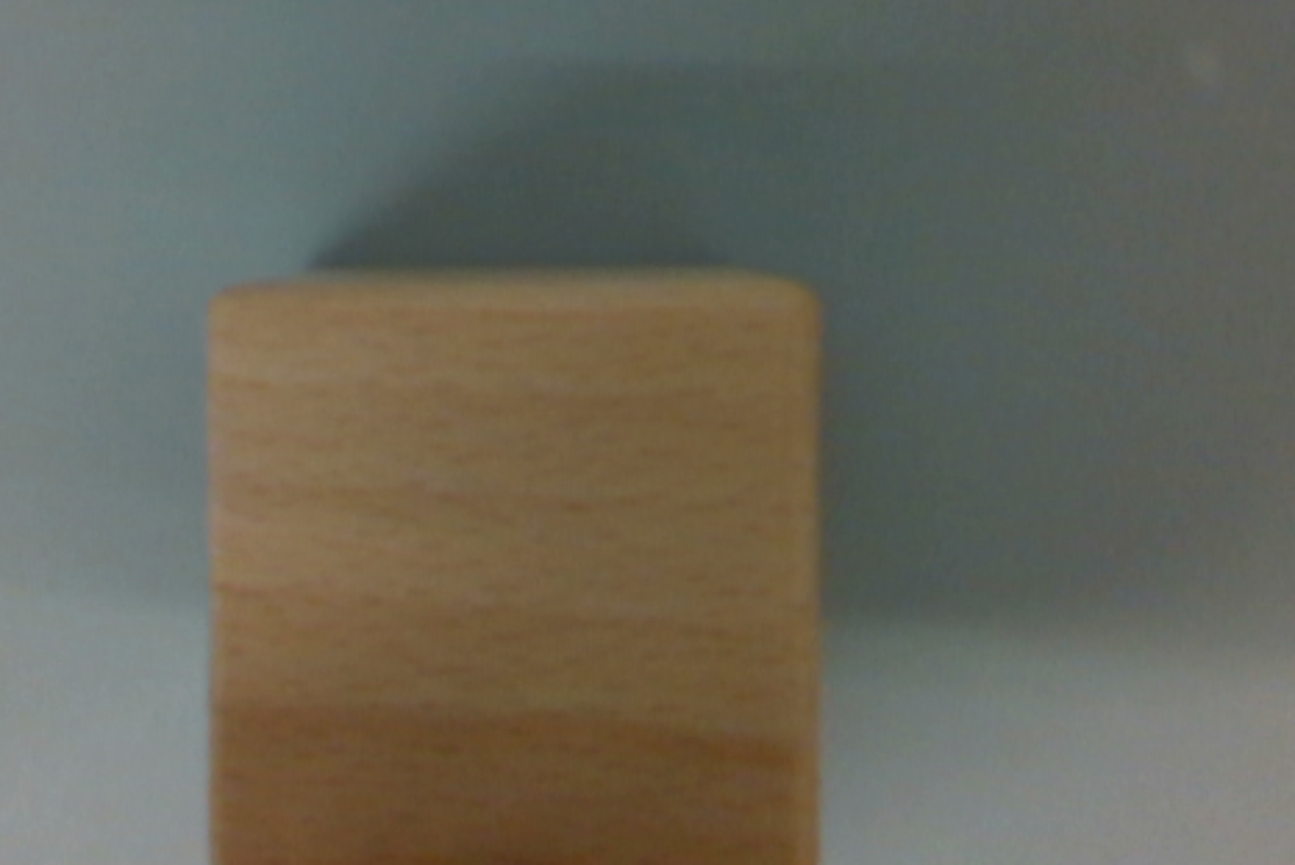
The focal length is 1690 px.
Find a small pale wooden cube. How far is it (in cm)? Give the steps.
Location: (518, 499)
Edges: (215, 577), (815, 577)
Apparent size = 815 - 215 = 600 px
Physical size ~ 4.1 cm
Depth = focal length * physical size / apparent size = 1690 * 4.1 / 600 = 11.5 cm
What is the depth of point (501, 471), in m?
0.12
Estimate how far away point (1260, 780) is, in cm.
16.5
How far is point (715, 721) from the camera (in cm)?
11.6
